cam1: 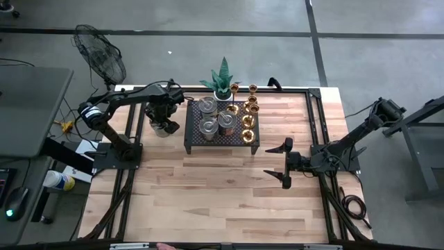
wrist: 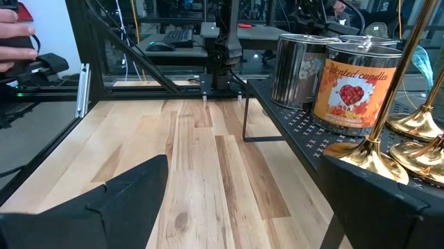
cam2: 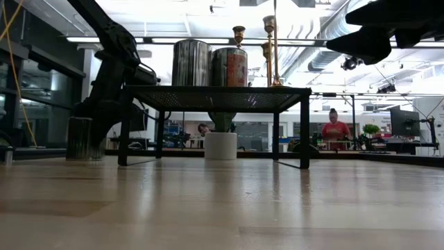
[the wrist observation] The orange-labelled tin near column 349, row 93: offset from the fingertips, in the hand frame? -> right: 4.6 inches, up: 0.1 inches and forward: 5.3 inches
